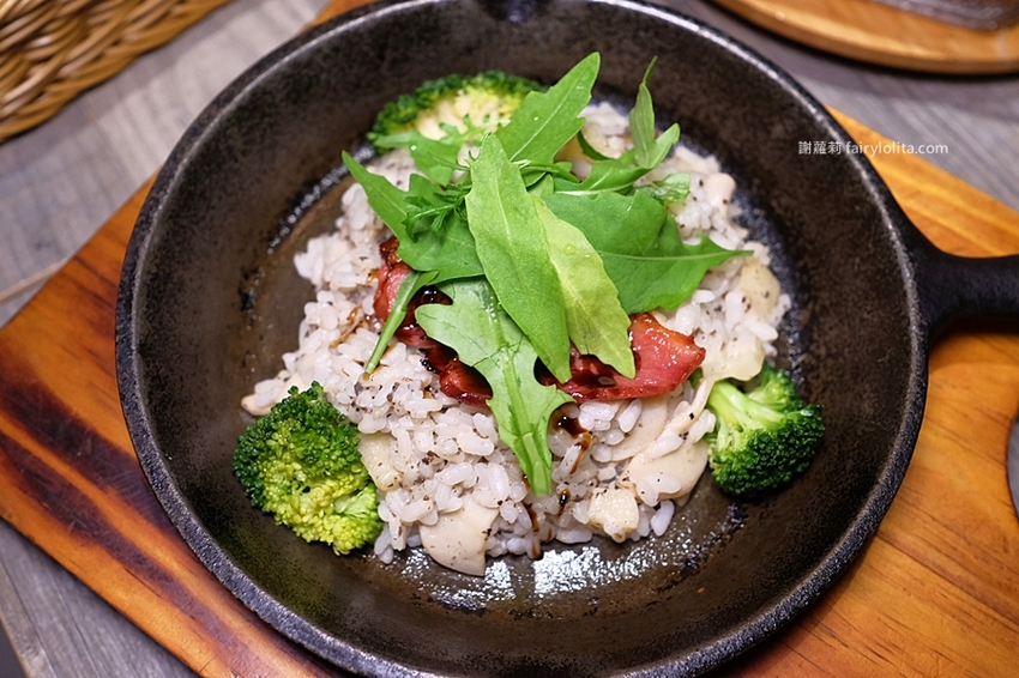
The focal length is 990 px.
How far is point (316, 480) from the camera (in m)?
0.225
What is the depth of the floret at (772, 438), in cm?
24.8
